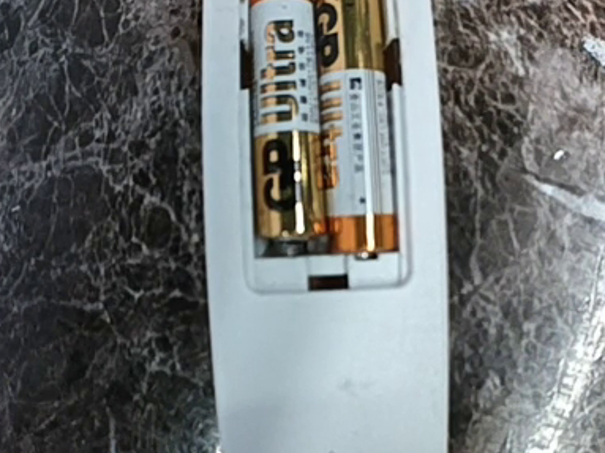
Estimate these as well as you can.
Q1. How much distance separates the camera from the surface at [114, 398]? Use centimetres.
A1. 10.4 cm

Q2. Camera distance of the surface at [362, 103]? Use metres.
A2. 0.077 m

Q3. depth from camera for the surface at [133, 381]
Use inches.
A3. 4.1 in

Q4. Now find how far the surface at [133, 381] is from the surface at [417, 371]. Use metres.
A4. 0.059 m

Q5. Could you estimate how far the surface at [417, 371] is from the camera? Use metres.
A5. 0.076 m

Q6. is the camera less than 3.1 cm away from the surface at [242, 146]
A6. no

